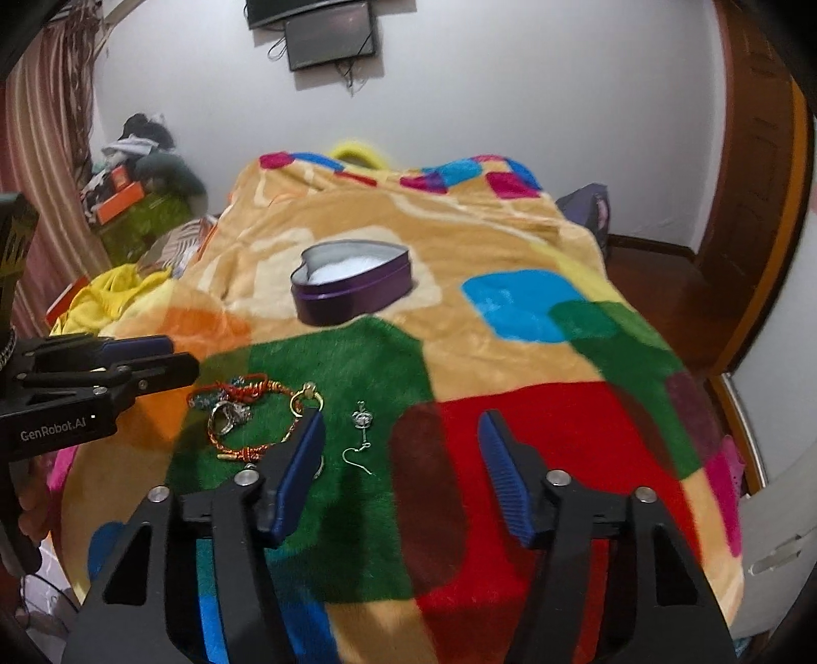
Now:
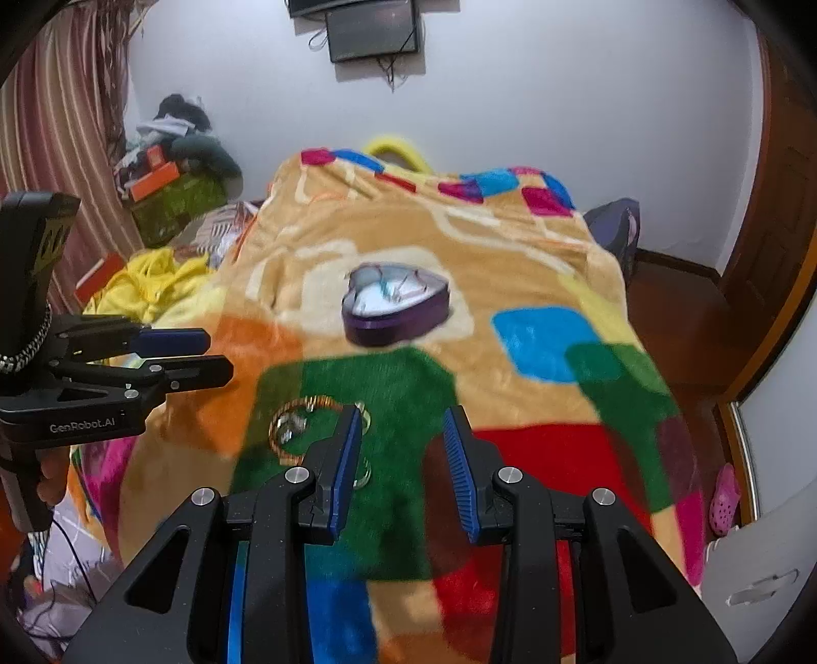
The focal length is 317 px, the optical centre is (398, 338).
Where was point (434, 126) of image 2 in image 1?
[395, 128]
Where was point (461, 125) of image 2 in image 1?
[422, 124]
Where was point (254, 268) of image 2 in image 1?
[208, 264]
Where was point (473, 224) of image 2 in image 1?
[435, 203]
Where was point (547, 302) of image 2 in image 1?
[521, 266]
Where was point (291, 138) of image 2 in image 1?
[253, 150]
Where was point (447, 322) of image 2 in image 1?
[410, 293]
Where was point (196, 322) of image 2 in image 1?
[144, 319]
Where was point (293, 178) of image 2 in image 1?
[253, 183]
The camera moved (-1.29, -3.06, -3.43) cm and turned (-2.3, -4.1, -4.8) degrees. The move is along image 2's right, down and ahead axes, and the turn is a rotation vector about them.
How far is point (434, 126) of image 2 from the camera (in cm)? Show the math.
Same point in image 1: (395, 128)
Lens distortion: too large to triangulate
Depth ≈ 117.3 cm
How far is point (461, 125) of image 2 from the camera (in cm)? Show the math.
Same point in image 1: (422, 124)
Lens distortion: too large to triangulate
Depth ≈ 114.2 cm
